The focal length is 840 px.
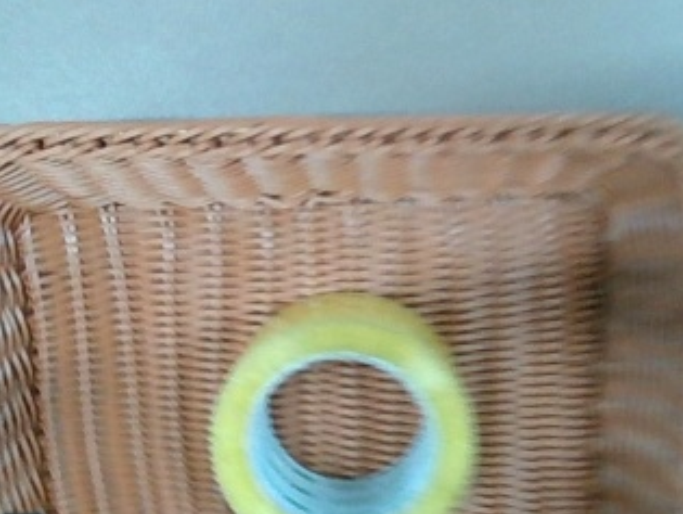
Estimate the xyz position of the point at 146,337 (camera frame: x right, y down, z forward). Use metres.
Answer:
(-0.094, 0.038, 0.405)

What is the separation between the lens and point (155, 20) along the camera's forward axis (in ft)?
1.256

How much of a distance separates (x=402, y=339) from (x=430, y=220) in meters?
0.065

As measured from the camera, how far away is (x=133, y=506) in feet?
1.383

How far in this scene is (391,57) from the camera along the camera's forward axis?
382 millimetres

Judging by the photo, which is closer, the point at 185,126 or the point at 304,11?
the point at 185,126

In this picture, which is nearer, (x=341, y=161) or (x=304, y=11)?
(x=341, y=161)

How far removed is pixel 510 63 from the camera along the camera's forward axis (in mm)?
381

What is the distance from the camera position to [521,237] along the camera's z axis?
39.2 cm

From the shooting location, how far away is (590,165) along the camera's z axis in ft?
1.154

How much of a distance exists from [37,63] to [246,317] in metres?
0.152

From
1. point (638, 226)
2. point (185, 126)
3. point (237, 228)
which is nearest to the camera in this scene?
point (185, 126)

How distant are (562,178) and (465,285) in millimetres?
68

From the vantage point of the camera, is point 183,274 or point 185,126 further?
point 183,274

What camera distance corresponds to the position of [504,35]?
0.379 m

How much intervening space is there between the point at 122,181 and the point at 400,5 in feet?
0.481

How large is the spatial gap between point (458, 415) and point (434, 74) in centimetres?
15.3

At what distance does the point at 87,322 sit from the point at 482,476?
0.206 meters

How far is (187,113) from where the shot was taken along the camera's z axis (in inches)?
15.34

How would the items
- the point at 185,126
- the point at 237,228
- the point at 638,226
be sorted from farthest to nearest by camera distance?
the point at 237,228 > the point at 638,226 > the point at 185,126

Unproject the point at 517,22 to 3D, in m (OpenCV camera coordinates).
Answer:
(0.079, -0.106, 0.378)

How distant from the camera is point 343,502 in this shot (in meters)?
0.389

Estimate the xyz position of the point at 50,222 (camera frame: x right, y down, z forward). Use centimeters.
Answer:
(-13.7, -1.6, 39.7)
